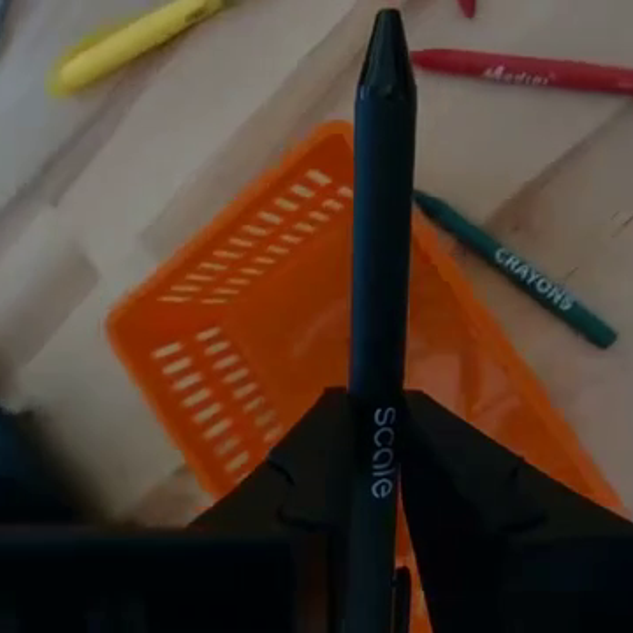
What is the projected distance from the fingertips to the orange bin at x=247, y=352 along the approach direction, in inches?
Approximately 5.0 inches
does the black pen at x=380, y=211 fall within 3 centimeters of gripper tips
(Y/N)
N
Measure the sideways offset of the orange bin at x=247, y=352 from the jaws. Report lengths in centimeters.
4.6 centimeters left
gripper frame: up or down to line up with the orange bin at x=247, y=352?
Down
